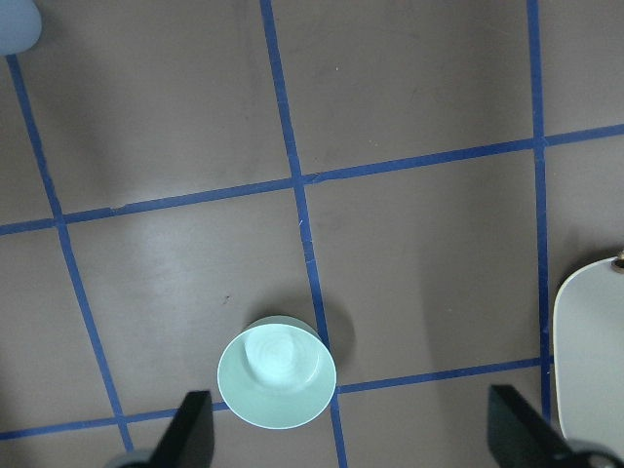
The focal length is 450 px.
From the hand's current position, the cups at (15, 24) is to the left.
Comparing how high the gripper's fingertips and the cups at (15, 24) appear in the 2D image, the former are lower.
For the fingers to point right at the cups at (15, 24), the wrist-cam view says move up.
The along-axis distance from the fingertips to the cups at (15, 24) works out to 0.225 meters.
